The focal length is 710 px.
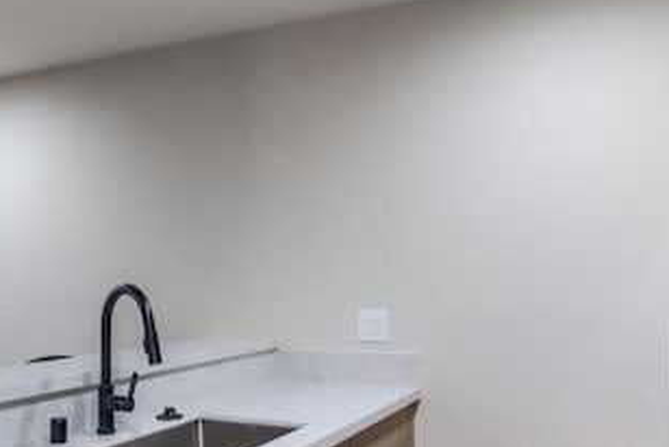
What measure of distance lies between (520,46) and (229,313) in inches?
60.9

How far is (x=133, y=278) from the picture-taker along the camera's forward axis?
327cm

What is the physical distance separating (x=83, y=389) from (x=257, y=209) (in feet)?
4.32

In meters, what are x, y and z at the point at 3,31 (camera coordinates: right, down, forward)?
(-1.42, -0.81, 2.98)

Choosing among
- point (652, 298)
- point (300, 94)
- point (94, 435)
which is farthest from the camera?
point (300, 94)

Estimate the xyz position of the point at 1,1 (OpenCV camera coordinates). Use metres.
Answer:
(-1.27, -0.84, 2.66)

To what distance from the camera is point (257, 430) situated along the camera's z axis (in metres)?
2.06

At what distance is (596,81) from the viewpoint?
2.55 metres

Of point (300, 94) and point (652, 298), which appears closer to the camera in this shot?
point (652, 298)

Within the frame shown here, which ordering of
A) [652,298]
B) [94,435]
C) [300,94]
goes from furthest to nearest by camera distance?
[300,94], [652,298], [94,435]

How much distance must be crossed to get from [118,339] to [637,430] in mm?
2179

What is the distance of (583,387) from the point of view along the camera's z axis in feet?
8.17

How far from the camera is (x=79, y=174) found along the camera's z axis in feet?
11.2

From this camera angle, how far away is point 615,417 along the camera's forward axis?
2.45 meters

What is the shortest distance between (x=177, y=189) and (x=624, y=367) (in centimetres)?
195

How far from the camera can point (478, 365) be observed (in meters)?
2.62

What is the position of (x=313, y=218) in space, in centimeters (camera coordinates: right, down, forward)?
(-9, -1, 291)

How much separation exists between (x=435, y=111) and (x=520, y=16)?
0.42 meters

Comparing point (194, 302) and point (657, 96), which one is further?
point (194, 302)

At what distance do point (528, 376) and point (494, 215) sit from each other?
586 millimetres

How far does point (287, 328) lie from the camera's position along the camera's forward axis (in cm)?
292

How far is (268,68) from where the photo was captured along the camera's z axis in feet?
9.97

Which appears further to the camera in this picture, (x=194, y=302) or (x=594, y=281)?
(x=194, y=302)
